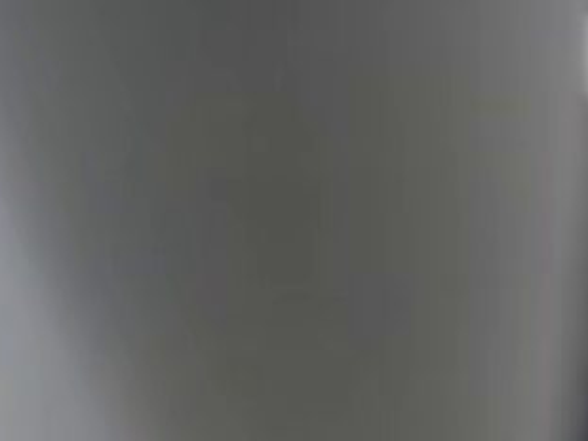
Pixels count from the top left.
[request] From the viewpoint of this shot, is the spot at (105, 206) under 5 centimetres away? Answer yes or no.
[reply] No
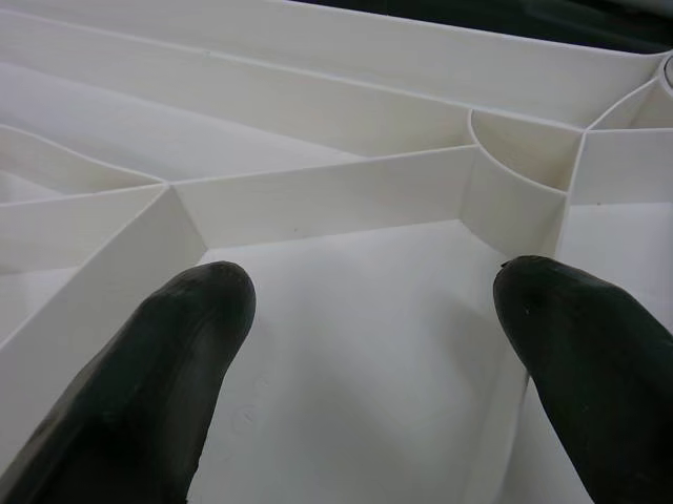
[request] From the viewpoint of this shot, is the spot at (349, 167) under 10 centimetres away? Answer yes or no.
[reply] No
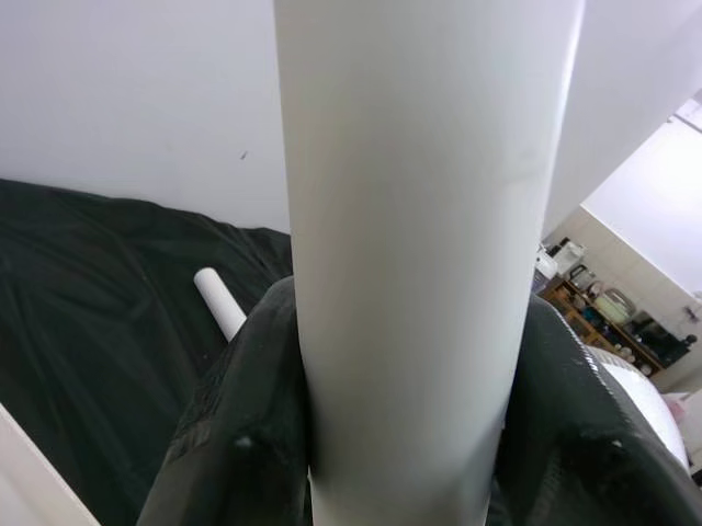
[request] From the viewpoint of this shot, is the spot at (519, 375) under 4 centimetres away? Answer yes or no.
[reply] No
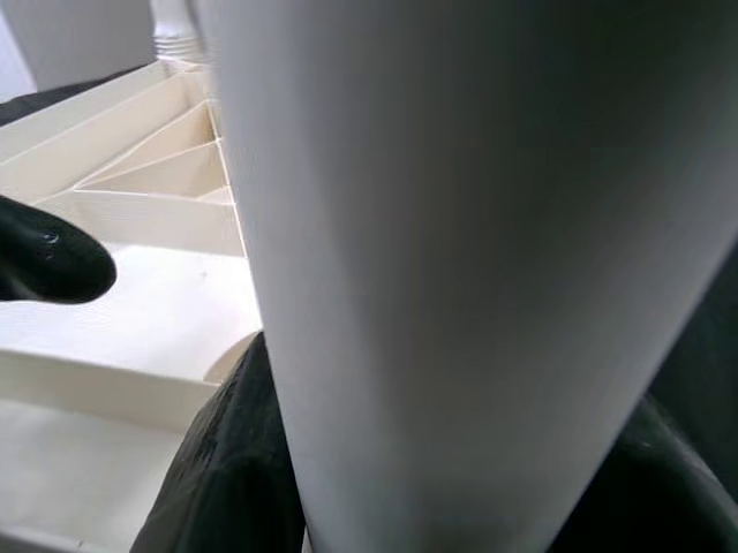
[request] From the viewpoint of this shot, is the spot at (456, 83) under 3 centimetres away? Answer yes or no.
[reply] No
